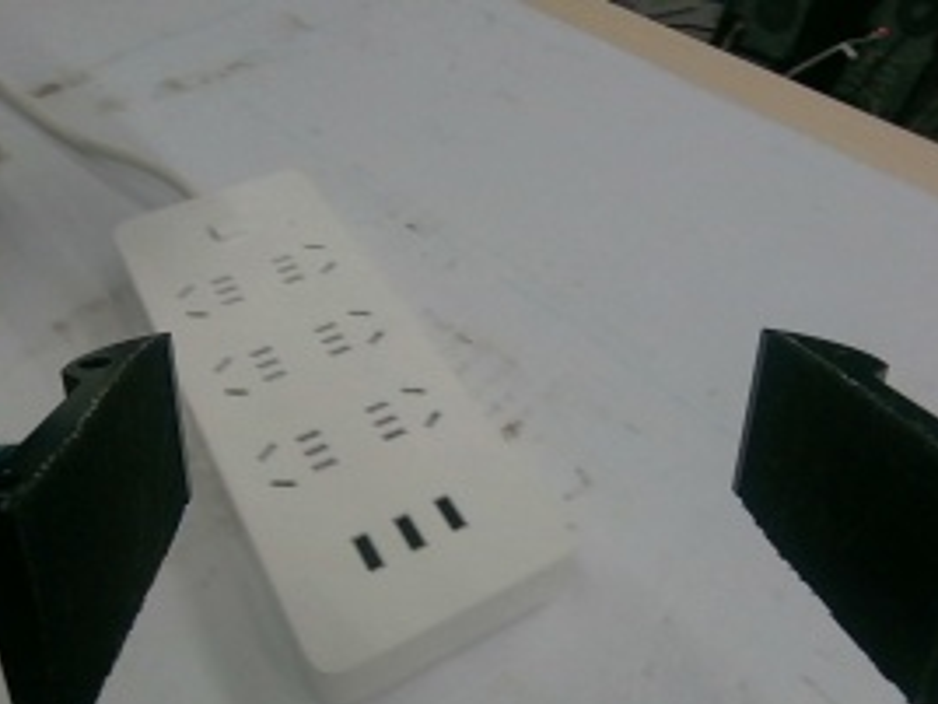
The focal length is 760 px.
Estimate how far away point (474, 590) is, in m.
0.214
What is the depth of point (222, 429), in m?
0.250
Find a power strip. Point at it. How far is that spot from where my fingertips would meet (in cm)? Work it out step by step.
Where the fingertips would meet: pixel (461, 463), depth ≈ 11.2 cm
Power strip: pixel (400, 516), depth ≈ 22.9 cm
Ahead = object depth − fingertip depth = 22.9 − 11.2 = 11.7 cm
Right of the fingertips ≈ -0.9 cm
Down from the fingertips ≈ 2.3 cm
Straight-line distance = √(ahead² + right² + down²) = √(11.7² + (-0.9)² + 2.3²) = 12.0 cm
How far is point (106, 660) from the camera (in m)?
0.087
